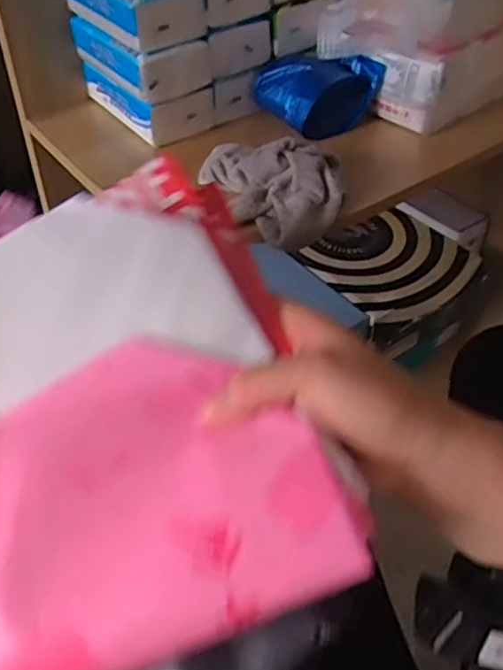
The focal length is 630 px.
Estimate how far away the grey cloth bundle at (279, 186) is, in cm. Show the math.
Endpoints: (198, 183), (343, 184)
Actual span ≈ 14.3 cm
Span in the image = √((343 − 198)² + (184 − 183)²) = 145 px
Distance from the camera = focal length × actual span / span in the image = 630 × 14.3 / 145 = 62.1 cm
